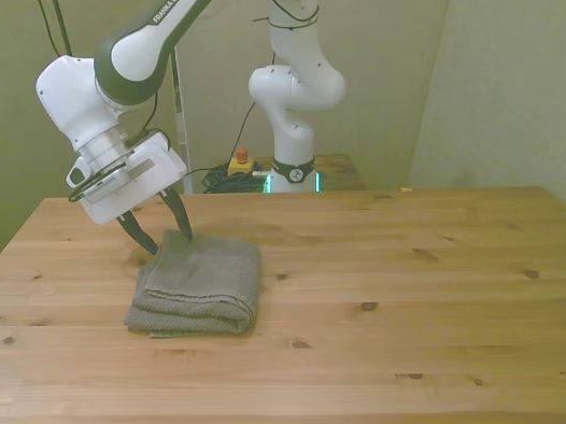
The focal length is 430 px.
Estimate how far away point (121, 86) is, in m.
0.596
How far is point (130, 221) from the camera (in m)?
0.750
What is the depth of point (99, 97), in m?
0.676
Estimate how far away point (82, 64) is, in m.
0.670
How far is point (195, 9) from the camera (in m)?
0.645
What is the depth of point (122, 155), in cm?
67.7
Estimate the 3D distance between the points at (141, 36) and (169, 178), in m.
0.210
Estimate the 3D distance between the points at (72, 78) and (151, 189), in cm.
20.6
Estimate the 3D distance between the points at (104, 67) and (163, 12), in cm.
12.2
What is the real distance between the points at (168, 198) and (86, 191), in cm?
14.5
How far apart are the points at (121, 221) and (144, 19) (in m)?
0.327
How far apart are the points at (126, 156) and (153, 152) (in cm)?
5.0
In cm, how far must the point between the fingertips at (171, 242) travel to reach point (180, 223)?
5.3
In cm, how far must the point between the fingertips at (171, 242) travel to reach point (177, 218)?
5.8
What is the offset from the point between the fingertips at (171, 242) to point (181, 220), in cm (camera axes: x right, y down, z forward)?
2.2, -4.0, -3.9
